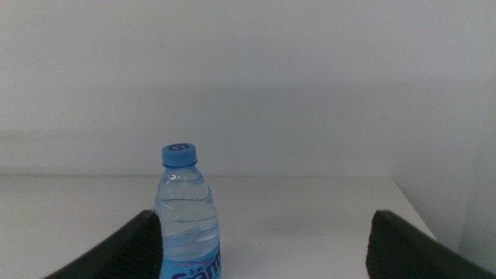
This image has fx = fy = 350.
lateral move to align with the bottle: left by 65 mm
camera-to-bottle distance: 322 mm
